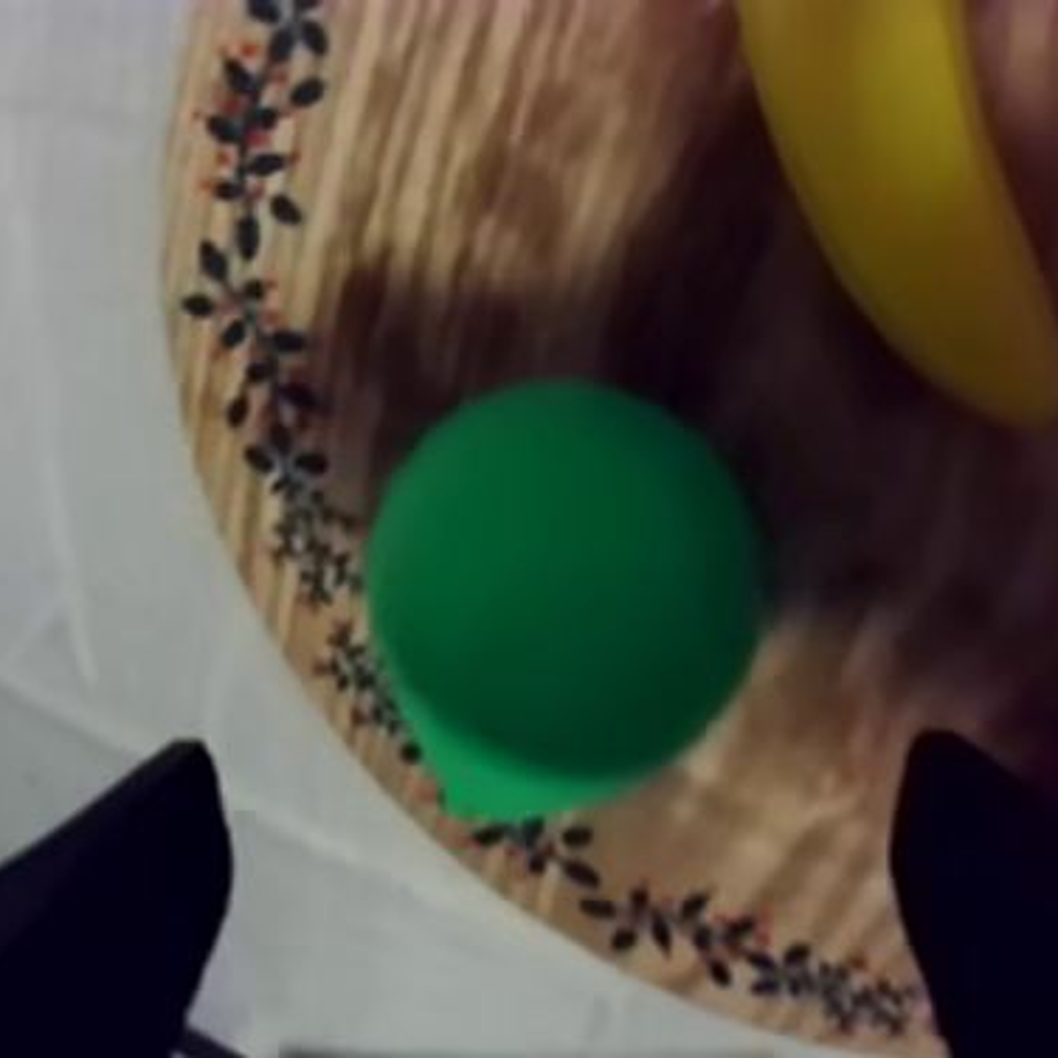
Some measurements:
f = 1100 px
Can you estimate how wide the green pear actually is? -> roughly 6.2 centimetres
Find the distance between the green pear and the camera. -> roughly 15.3 centimetres
